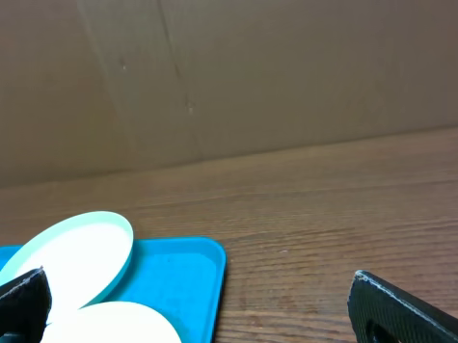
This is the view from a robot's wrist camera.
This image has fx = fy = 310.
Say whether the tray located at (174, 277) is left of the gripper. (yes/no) Yes.
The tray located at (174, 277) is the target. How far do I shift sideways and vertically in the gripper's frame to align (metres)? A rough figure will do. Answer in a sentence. The alignment correction needed for the tray located at (174, 277) in the gripper's frame is 0.03 m to the left and 0.19 m down.
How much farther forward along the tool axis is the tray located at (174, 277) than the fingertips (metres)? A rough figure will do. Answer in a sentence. Along the tool axis, the tray located at (174, 277) sits beyond the tool tip by 0.21 m.
